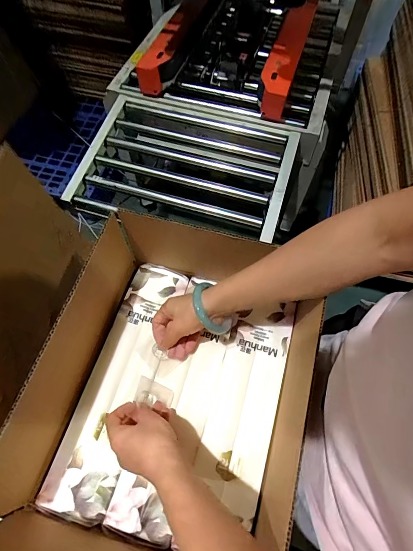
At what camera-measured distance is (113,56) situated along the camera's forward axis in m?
1.464

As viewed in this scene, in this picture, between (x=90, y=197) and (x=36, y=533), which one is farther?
(x=90, y=197)

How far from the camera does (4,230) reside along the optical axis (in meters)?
0.475

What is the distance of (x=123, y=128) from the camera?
1.035 m

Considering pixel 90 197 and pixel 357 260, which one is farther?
pixel 90 197

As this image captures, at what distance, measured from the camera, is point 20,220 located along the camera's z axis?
0.483 meters

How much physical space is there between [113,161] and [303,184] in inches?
24.20

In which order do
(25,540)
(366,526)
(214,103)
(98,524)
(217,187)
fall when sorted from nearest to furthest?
(366,526), (25,540), (98,524), (217,187), (214,103)

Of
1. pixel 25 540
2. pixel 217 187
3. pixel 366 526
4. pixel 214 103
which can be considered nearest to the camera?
pixel 366 526

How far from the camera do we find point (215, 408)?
45.2cm

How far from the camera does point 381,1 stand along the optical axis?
1.388 m

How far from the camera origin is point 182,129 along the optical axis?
101.5cm

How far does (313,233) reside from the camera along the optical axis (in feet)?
1.084

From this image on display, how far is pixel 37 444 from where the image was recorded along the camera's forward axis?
37.7cm

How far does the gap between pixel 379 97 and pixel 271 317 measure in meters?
0.885

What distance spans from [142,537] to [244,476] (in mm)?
140

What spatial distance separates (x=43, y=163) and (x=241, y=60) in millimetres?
943

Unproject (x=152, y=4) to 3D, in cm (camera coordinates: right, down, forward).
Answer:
(-19.4, -98.3, 118.8)

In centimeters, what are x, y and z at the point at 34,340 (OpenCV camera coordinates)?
(-27.0, 10.2, 51.6)

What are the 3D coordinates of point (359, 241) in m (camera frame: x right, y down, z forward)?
(0.142, -0.031, 0.304)

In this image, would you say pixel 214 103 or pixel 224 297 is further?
pixel 214 103

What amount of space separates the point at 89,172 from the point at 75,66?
0.955 meters

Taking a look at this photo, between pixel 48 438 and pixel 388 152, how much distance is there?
1.023 metres
